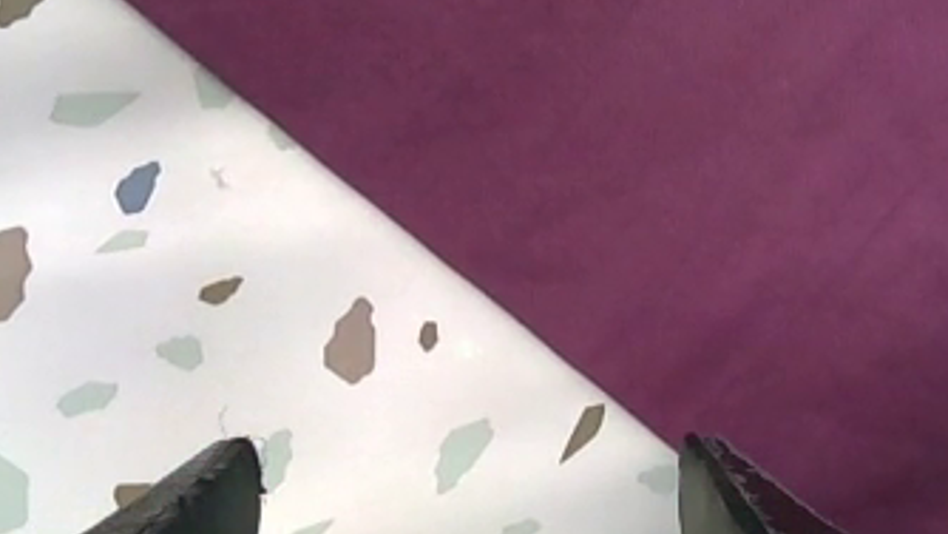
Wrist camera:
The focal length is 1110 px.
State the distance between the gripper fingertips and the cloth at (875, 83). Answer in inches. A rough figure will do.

roughly 7 inches

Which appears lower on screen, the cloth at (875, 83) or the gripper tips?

the gripper tips

